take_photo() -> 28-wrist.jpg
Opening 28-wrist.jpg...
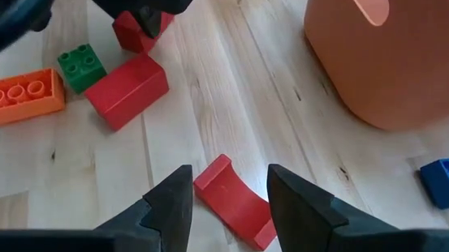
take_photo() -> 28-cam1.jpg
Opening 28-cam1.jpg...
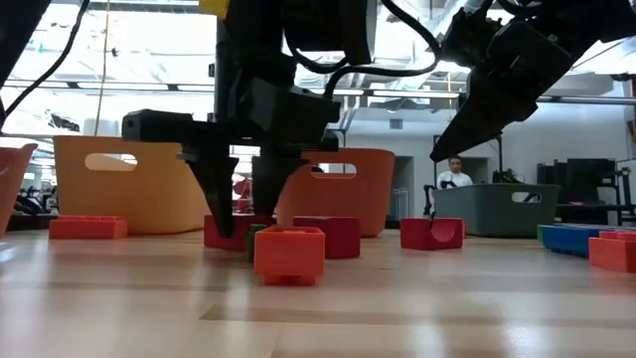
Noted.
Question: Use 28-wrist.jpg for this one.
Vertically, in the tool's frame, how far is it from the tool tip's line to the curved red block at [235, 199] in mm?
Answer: 54 mm down

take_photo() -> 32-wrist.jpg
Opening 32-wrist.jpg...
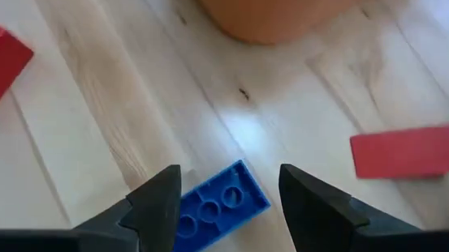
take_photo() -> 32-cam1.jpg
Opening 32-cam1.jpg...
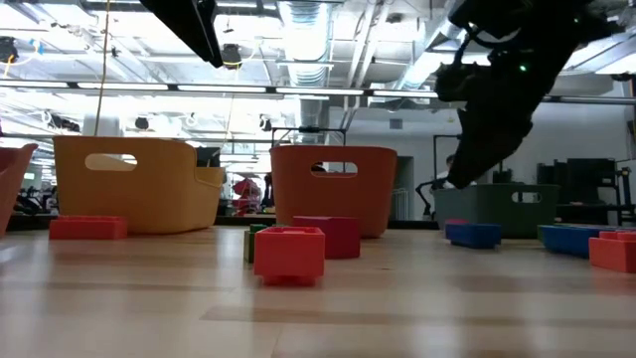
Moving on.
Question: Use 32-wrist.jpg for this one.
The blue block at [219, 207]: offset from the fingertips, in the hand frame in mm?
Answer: 1 mm left; 34 mm down; 26 mm forward

